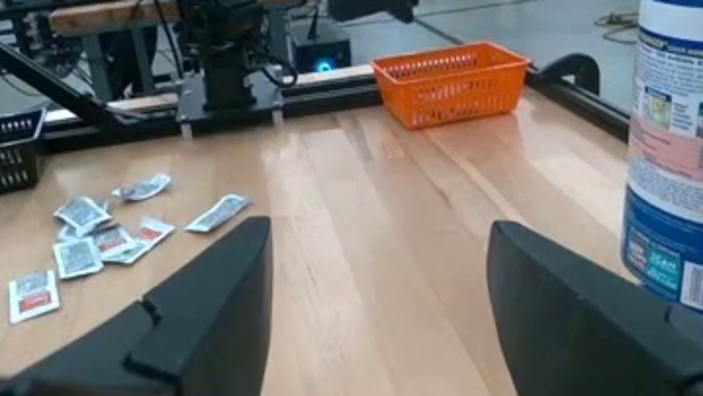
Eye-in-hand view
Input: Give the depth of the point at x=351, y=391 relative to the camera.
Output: 34.0 cm
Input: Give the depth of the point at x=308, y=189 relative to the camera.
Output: 57.0 cm
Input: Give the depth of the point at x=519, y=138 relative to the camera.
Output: 63.0 cm
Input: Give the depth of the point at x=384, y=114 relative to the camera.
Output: 72.8 cm
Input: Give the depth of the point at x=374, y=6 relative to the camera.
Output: 55.7 cm
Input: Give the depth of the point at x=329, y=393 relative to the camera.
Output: 34.0 cm
